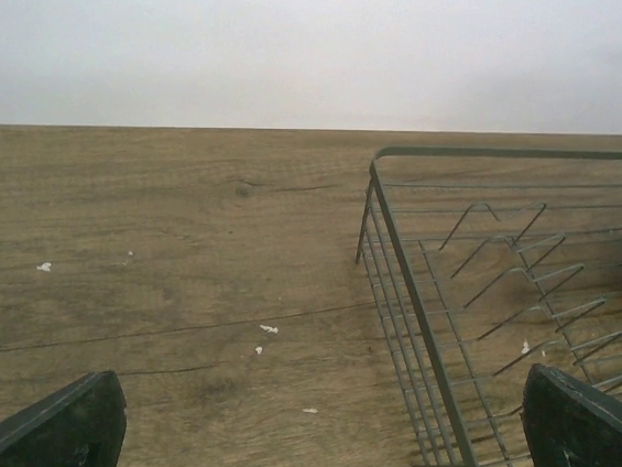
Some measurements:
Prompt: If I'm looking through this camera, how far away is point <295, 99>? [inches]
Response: 18.3 in.

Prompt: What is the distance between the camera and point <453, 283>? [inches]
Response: 16.2 in.

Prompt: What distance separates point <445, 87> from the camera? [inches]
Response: 19.3 in.

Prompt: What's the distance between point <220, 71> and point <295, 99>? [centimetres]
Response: 8.5 cm.

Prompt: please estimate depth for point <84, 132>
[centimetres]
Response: 43.2 cm.

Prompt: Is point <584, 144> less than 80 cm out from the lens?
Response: Yes.

